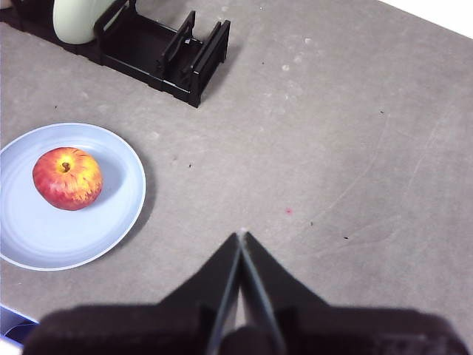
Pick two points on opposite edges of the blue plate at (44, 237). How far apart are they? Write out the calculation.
Real span ~ 19.8 cm
Edge pixels: (73, 123), (73, 268)
Apparent span = 268 - 123 = 145 px
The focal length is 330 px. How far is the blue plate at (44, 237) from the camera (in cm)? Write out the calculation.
Depth = focal length * real span / apparent span = 330 * 19.8 / 145 = 45.1 cm
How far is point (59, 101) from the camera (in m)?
0.50
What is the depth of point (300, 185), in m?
0.51
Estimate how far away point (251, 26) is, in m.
0.63
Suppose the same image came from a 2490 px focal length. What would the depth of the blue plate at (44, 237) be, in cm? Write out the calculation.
Depth = focal length * real span / apparent span = 2490 * 19.8 / 145 = 340.0 cm
